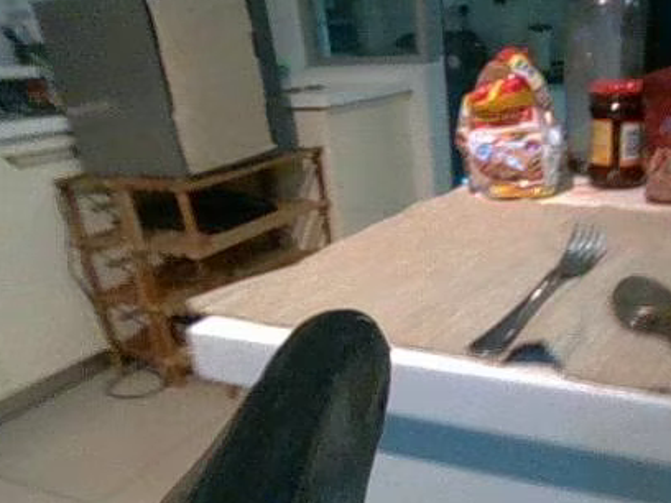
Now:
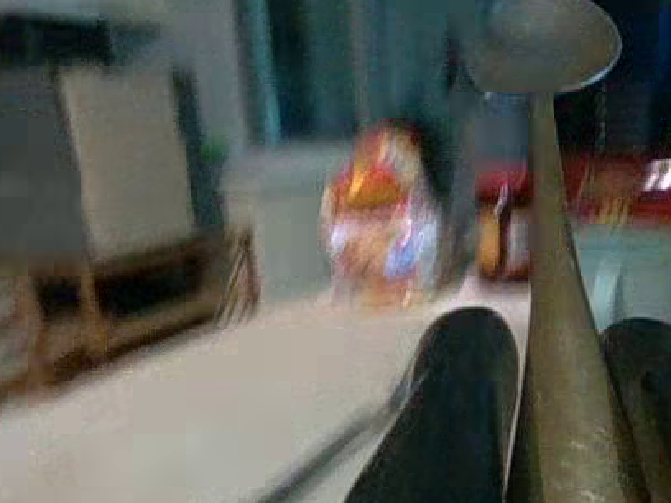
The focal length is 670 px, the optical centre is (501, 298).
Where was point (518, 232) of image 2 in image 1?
[628, 136]
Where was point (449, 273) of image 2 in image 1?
[564, 172]
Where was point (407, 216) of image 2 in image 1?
[533, 121]
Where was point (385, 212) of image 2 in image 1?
[514, 117]
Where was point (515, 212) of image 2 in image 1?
[626, 118]
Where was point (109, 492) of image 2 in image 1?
[387, 319]
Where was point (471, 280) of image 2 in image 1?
[582, 178]
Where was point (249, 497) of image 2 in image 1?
[495, 320]
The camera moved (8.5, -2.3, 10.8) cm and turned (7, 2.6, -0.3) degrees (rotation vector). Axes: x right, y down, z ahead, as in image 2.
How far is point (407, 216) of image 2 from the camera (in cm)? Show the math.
In image 1: (533, 121)
Lens distortion: small
Corrected for the turn = (533, 121) rotated by (-7, -2.6, 0.3) degrees = (503, 206)
Shift in x = 503 - 407 = 96 px
Pixels from centre = 503 - 501 = 2 px
Depth = (focal length × move right - pixels from centre × move ahead) / shift = (670 × 8.5 - 2 × 10.8) / 96 = (5695 - 21.6) / 96 = 5673.4 / 96 = 59.1 cm
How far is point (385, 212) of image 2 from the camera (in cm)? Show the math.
In image 1: (514, 117)
Lens distortion: small
Corrected for the turn = (514, 117) rotated by (-7, -2.6, 0.3) degrees = (484, 202)
Shift in x = 484 - 385 = 99 px
Pixels from centre = 484 - 501 = -17 px
Depth = (focal length × move right - pixels from centre × move ahead) / shift = (670 × 8.5 - (-17) × 10.8) / 99 = (5695 - (-183.6)) / 99 = 5878.6 / 99 = 59.4 cm
